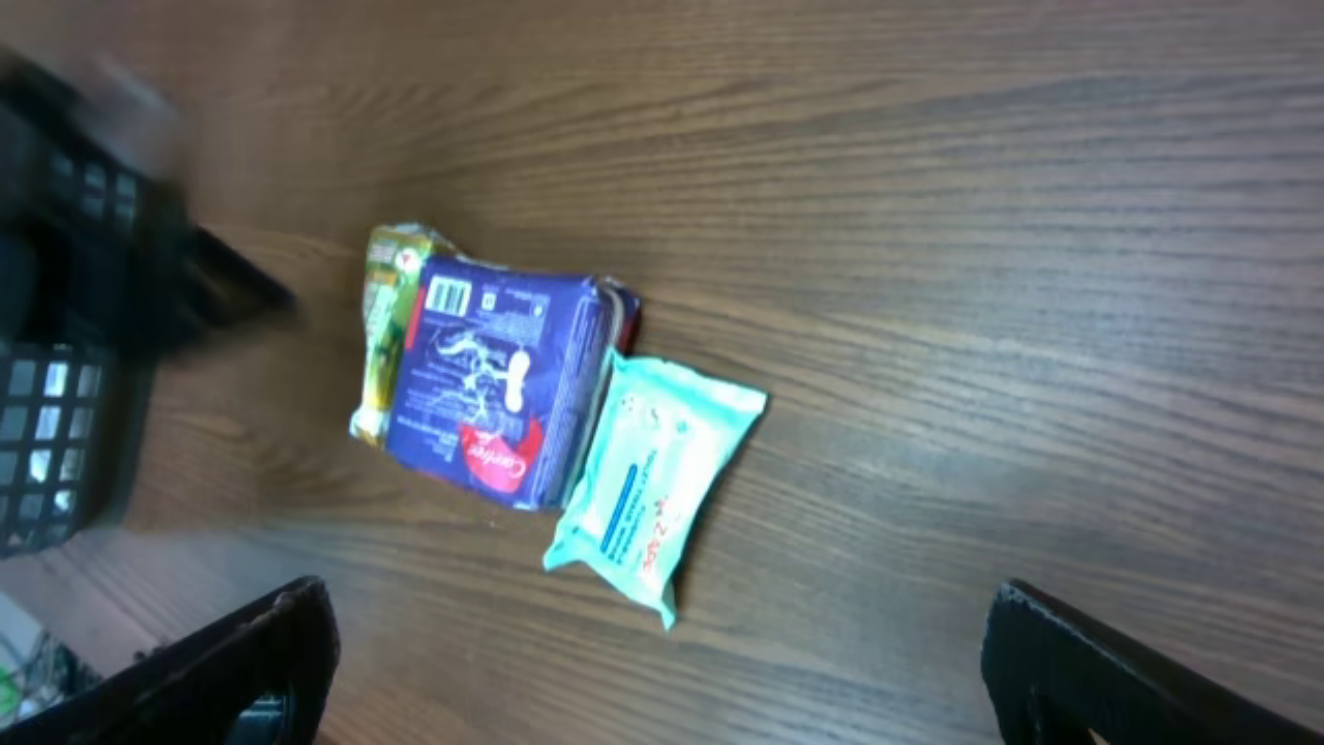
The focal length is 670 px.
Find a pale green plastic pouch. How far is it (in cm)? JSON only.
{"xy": [677, 416], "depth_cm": 33.9}
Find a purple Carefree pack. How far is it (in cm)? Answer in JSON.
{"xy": [512, 334], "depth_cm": 35.1}
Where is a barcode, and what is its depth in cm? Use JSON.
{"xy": [447, 290], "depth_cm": 37.8}
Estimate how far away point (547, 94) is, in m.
0.43
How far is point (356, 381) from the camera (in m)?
0.49
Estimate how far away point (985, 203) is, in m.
0.30
